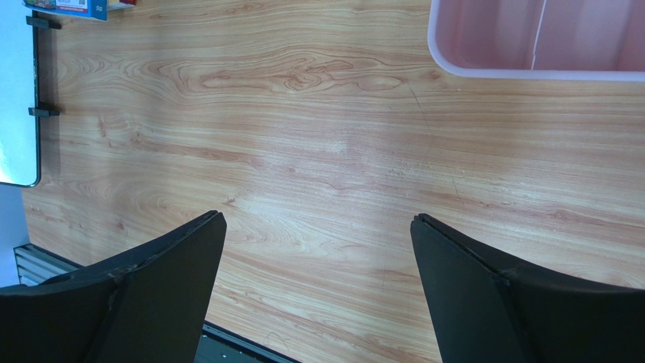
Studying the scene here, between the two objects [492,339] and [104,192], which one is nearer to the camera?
[492,339]

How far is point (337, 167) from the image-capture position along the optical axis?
14.11 inches

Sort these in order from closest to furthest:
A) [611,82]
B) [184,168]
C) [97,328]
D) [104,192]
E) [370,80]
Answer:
[97,328] → [611,82] → [370,80] → [184,168] → [104,192]

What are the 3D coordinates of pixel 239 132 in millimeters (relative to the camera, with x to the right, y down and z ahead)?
(-104, -62, 408)

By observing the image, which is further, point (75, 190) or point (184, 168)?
point (75, 190)

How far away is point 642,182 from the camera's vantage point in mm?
249

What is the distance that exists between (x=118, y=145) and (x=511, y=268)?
0.586 metres

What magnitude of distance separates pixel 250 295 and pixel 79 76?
0.459m

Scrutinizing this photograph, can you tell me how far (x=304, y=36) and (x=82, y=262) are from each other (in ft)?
2.104

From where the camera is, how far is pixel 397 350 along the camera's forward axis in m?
0.370

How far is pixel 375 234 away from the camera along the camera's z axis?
354 mm

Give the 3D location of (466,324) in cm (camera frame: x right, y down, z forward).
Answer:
(4.1, 4.1, 9.4)

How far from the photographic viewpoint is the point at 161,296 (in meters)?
0.091

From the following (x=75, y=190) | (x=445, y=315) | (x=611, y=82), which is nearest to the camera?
(x=445, y=315)

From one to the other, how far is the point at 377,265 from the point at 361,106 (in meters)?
0.172

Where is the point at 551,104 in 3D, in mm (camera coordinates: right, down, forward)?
(185, -62, 264)

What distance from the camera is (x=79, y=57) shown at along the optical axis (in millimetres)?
523

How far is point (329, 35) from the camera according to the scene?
334mm

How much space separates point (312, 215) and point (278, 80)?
6.30 inches

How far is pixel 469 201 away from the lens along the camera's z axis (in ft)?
1.003

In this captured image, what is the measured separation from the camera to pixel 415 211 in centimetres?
33.0

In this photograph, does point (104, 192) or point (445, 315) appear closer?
point (445, 315)

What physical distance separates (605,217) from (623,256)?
34 millimetres
